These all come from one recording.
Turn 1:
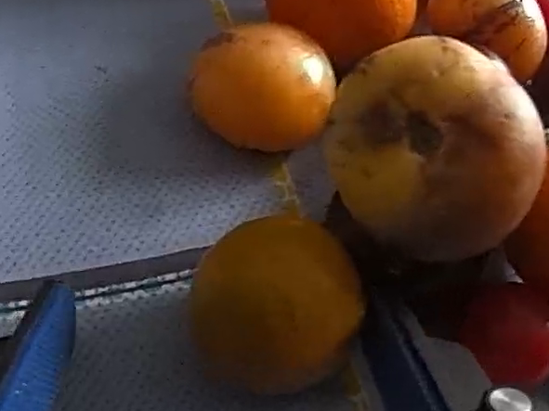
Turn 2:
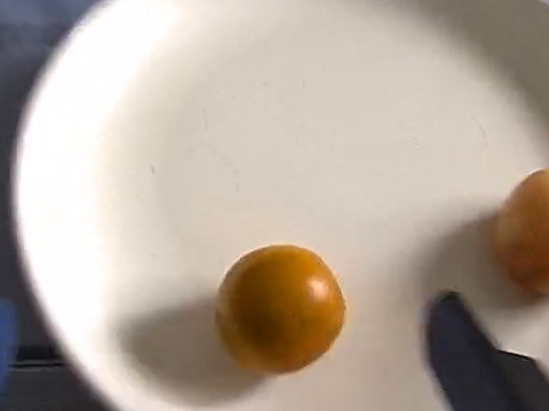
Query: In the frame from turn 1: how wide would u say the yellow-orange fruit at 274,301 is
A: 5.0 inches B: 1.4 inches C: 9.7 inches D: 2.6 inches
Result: B
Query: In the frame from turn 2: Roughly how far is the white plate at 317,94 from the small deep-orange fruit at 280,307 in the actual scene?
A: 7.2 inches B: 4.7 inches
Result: B
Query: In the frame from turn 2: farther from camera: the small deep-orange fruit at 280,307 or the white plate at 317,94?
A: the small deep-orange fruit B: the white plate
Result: B
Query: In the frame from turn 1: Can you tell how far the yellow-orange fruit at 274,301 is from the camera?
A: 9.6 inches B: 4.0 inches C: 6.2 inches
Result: B
